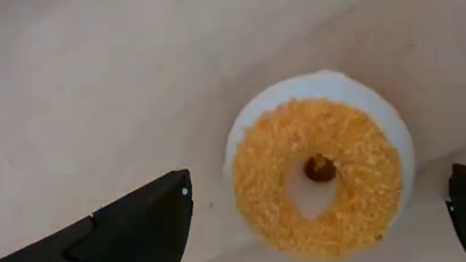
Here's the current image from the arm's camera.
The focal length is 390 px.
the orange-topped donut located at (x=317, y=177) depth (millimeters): 92
